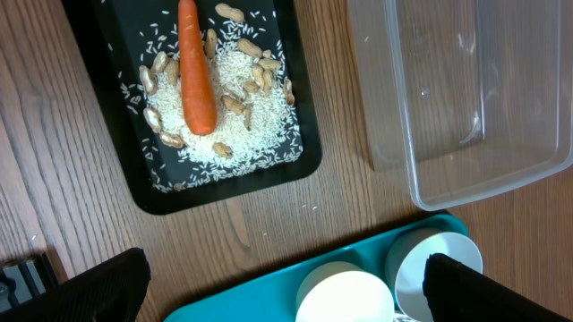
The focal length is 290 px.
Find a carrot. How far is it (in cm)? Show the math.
Location: (195, 71)
Edge pixels: (181, 68), (207, 66)
Apparent span = √((207 - 181)² + (68 - 66)²) = 26 px
Real span ≈ 2.3 cm
Depth = focal length · real span / apparent span = 290 · 2.3 / 26 = 25.7 cm
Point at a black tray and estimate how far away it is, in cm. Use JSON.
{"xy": [162, 192], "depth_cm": 30.5}
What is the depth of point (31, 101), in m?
0.269
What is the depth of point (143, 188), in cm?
28.9
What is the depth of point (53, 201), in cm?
28.8
